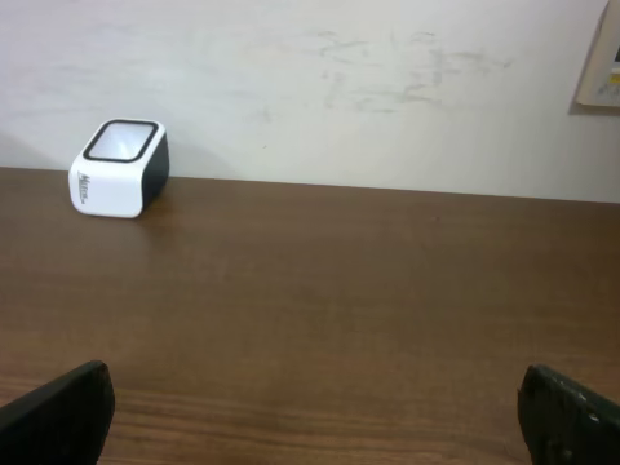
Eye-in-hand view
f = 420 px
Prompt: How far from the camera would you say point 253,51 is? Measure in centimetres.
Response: ~54.8 centimetres

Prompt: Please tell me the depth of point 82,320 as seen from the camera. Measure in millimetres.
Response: ~356 millimetres

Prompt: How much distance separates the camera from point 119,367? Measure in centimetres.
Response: ~31.5 centimetres

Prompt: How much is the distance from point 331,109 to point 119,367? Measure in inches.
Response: ~16.5 inches

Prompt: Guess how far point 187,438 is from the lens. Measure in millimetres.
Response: ~267 millimetres

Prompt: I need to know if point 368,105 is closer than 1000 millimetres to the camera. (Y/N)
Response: Y

